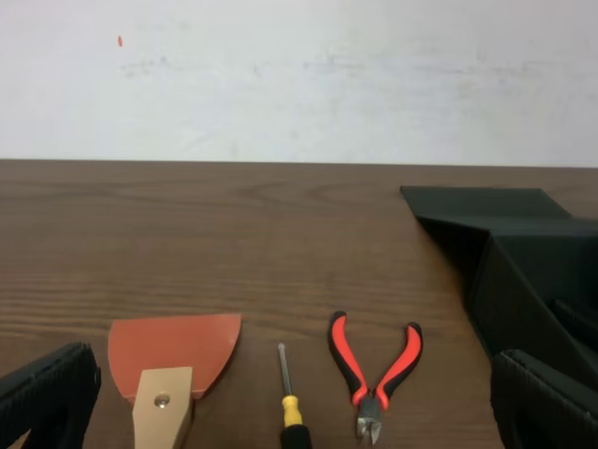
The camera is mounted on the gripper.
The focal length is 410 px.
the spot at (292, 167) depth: 24 in
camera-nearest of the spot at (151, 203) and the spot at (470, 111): The spot at (151, 203)
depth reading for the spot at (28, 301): 14 in
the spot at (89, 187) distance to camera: 22 in
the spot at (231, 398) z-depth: 11 in
